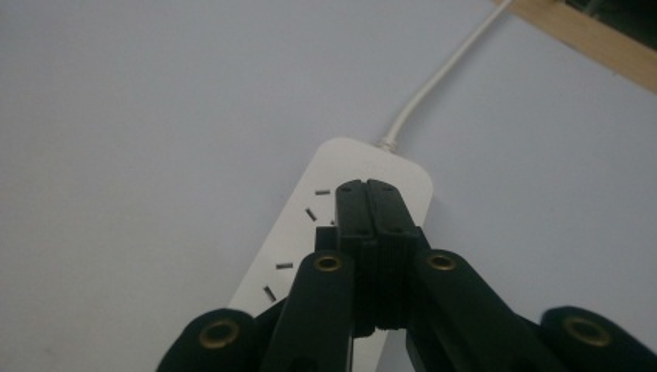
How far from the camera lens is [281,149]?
8.72 inches

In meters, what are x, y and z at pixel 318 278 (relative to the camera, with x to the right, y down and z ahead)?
(-0.002, 0.018, 0.066)

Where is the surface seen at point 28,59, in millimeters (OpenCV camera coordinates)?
(-219, -92, 245)

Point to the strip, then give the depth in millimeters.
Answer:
(306, 239), 159 millimeters

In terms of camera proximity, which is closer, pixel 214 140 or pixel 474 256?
pixel 474 256

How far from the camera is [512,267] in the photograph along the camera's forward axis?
0.193m

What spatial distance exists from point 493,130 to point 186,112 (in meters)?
0.217

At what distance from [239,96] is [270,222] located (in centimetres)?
10.1

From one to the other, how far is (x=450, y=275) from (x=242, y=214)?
0.496 ft

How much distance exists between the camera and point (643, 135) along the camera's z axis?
0.248m

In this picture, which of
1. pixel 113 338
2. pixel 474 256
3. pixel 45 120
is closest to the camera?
pixel 113 338

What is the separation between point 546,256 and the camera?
0.197 meters

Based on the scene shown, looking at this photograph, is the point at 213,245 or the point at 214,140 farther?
the point at 214,140

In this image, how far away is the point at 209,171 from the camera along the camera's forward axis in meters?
0.210

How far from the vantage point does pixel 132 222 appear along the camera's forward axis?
190 millimetres

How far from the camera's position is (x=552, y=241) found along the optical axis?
0.202 m

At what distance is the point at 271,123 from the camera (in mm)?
232

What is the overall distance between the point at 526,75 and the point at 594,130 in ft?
0.217
